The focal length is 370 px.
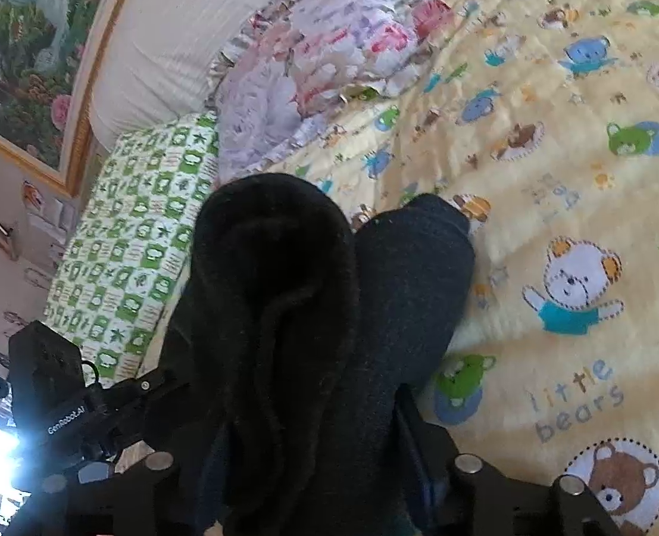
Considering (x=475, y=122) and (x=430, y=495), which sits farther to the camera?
(x=475, y=122)

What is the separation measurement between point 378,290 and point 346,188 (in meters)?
0.200

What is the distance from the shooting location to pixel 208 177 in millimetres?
597

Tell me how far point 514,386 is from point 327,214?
7.5 cm

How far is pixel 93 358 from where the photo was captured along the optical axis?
463 mm

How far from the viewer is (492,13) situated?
0.724 ft

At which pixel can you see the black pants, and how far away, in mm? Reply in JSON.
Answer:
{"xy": [316, 334], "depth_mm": 97}

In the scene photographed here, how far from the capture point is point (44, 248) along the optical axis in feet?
6.398

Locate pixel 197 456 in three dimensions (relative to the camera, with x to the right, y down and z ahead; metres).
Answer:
(-0.032, 0.045, 0.076)

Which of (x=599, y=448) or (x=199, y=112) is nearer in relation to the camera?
(x=599, y=448)

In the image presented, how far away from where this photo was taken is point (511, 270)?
0.390ft

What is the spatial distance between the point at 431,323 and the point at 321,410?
0.143 ft

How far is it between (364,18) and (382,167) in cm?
20.5

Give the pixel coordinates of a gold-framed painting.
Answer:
(18,24)

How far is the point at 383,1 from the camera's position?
0.340 meters

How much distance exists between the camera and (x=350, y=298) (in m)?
0.097

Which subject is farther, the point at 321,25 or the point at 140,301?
the point at 140,301

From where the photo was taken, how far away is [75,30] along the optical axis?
2.208 feet

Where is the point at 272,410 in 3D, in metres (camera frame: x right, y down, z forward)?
(-0.015, 0.038, 0.092)
